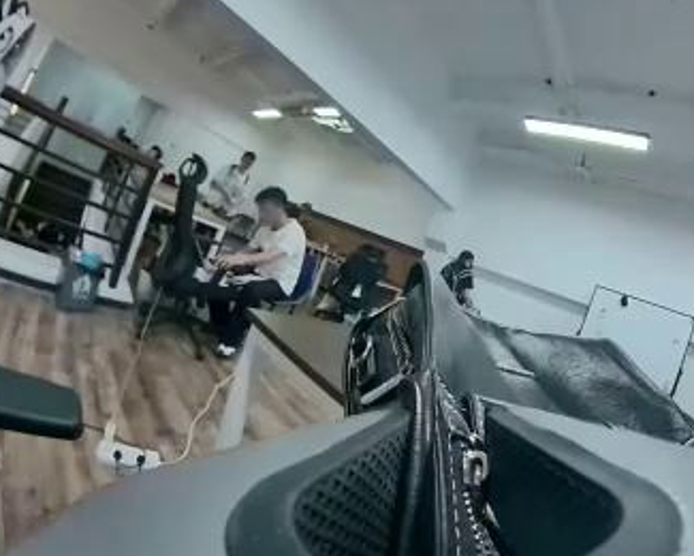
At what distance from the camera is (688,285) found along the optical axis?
2.25 metres

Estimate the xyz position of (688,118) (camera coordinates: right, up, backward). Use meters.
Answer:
(3.047, 1.496, -1.663)

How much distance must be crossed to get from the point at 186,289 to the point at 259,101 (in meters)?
5.52

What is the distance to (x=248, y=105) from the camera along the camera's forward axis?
618.0cm

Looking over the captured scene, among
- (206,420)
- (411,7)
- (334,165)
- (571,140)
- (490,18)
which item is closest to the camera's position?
(206,420)

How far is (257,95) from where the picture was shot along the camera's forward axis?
6158 millimetres

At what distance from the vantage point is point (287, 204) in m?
2.44

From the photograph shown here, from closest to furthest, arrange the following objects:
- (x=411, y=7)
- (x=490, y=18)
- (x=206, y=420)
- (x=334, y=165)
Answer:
(x=206, y=420), (x=490, y=18), (x=411, y=7), (x=334, y=165)

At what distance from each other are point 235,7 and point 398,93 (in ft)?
5.89

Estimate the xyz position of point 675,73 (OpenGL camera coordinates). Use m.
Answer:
(2.612, 1.743, -1.447)

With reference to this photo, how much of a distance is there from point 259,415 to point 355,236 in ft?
13.63

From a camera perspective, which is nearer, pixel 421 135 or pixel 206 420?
pixel 206 420

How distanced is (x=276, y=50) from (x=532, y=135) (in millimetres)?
3150

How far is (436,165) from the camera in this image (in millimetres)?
3844

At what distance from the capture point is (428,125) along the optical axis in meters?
3.52

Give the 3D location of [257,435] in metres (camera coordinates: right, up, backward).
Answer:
(-0.510, -0.835, -1.729)

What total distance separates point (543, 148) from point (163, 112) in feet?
22.07

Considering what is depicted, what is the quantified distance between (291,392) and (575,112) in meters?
3.85

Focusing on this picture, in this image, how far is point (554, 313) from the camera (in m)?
3.38

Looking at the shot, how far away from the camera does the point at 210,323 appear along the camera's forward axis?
8.425 ft

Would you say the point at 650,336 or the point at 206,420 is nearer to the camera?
the point at 206,420

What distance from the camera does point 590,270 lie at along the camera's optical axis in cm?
308.9

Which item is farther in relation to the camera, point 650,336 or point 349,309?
point 349,309
